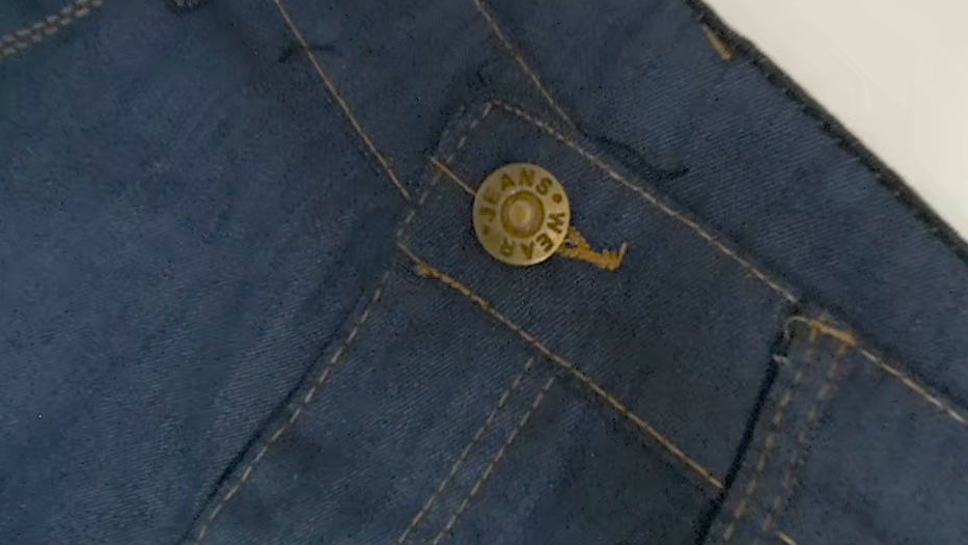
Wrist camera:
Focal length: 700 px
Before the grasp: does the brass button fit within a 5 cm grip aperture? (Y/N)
Y

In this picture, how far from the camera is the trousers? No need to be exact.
approx. 15 cm

